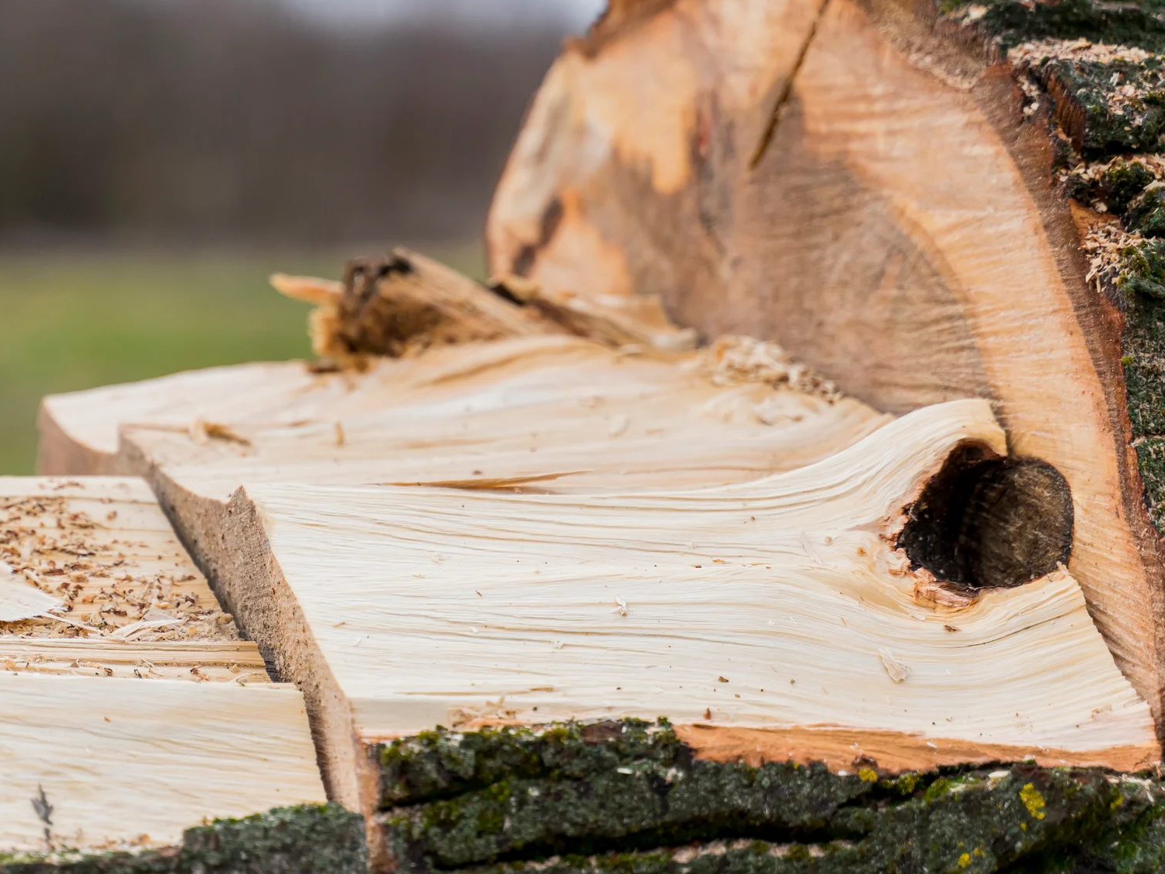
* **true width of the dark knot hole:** 70 mm
